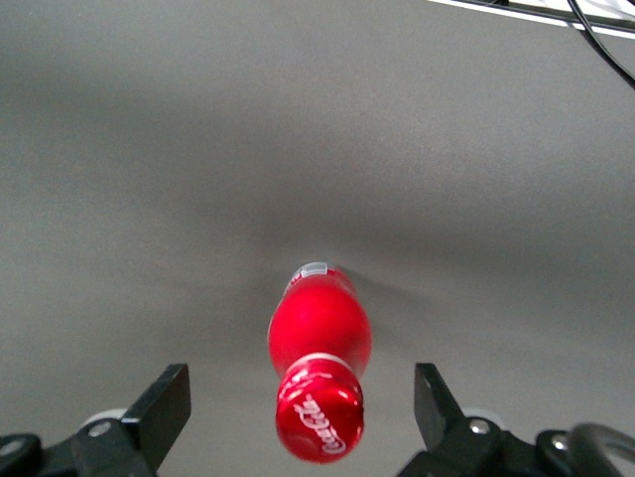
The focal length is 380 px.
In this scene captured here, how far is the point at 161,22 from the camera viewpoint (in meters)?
0.282

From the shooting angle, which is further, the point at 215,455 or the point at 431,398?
the point at 215,455

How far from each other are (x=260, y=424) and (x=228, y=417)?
0.025 metres

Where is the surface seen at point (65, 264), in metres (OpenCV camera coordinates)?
(-0.195, 0.020, 0.289)

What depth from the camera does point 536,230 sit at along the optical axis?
11.76 inches

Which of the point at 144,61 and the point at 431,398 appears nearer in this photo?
the point at 431,398

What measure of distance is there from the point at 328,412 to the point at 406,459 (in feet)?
0.754

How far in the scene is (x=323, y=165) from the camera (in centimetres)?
29.1

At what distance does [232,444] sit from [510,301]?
0.809 feet

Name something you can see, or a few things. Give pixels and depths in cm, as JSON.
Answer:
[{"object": "coke bottle", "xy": [319, 373], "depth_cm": 12.5}]

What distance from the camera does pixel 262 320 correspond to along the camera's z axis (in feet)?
0.968

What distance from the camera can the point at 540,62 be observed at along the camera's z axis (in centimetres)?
29.2

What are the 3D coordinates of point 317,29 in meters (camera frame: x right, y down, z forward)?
(-0.004, -0.158, 0.286)

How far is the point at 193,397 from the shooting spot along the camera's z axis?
29.6 cm

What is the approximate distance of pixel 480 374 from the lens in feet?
0.992

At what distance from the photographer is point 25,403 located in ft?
0.961

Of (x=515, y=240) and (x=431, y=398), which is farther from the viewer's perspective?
(x=515, y=240)

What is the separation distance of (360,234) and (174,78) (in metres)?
0.183
